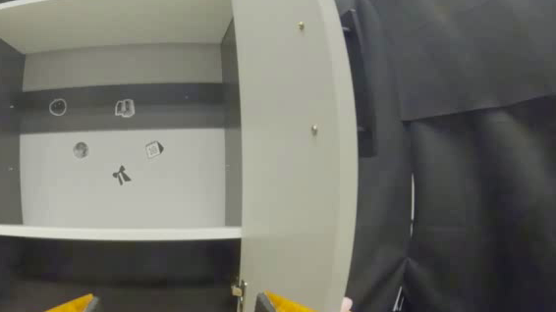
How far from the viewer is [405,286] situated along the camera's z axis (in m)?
0.879

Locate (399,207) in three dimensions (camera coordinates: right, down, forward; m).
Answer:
(0.364, 0.155, 0.860)

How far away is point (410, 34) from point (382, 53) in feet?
0.581

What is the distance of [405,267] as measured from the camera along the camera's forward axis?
0.874 meters

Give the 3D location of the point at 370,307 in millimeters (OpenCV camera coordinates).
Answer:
(319, 488, 823)

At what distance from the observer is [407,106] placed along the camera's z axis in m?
0.915

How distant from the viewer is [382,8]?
37.43 inches

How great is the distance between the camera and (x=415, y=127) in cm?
90.1

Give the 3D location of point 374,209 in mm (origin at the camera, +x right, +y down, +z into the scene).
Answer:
(272, 154, 823)

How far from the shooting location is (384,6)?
95.5cm

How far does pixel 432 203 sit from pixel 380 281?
0.292 meters

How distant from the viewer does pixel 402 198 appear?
2.840ft

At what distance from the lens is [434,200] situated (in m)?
0.848

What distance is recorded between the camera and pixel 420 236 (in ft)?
2.851
